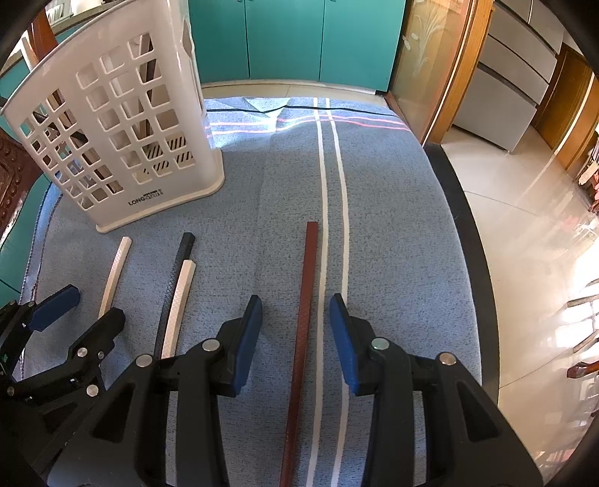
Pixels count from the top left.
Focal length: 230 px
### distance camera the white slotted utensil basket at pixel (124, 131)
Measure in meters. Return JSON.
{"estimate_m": 0.097}

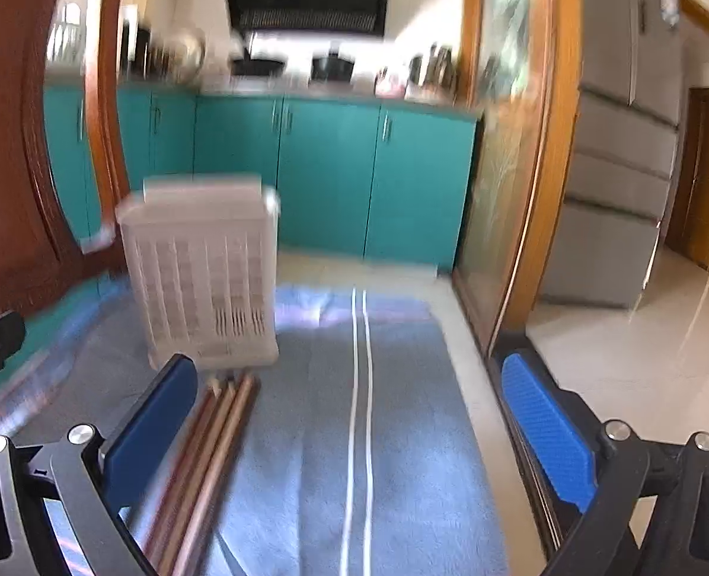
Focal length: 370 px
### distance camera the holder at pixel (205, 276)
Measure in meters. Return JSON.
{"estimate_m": 0.294}

